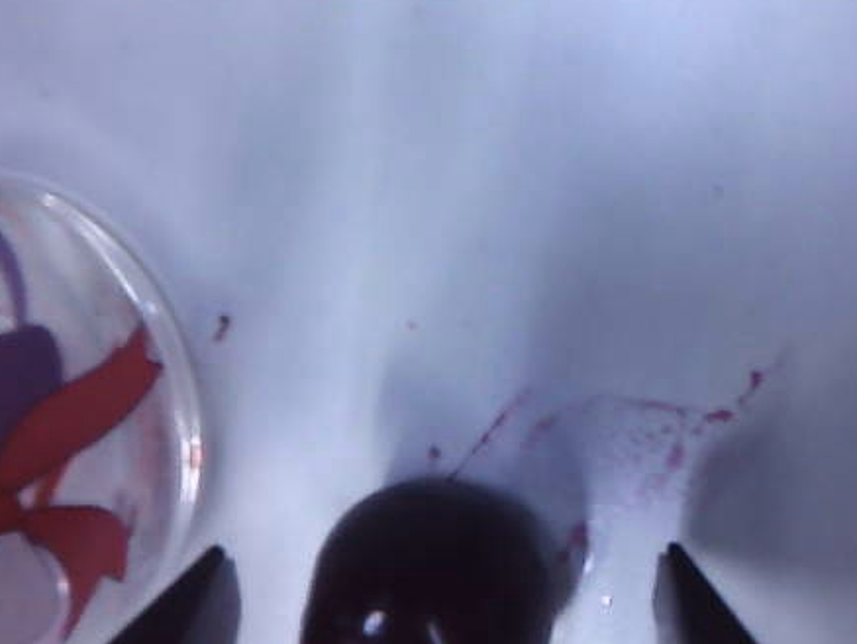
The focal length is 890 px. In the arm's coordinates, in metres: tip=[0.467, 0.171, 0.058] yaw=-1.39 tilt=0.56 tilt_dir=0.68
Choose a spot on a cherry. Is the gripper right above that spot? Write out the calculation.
Cherry: pixel (426, 595)
Spot straight below the gripper: (483, 510)
Offset right in the image: about -0.004 m
Offset up in the image: about -0.007 m
Image right, in the arm's axes = (cos(yaw), sin(yaw)) = (cos(-1.39), sin(-1.39)) = (0.180, -0.984)
Image up, in the arm's axes = (-sin(yaw), cos(yaw)) = (0.984, 0.180)
Move = offset right * image right + offset up * image up = -0.004 * (0.180, -0.984) + (-0.007) * (0.984, 0.180) = (-0.008, 0.003) m
New position = tip + move = (0.467, 0.171) + (-0.008, 0.003) = (0.459, 0.174) m
Length of the move = sqrt((-0.008)^2 + 0.003^2) = 0.009 m
Lined up (within 0.02 m)? 0.009 < 0.02, so yes
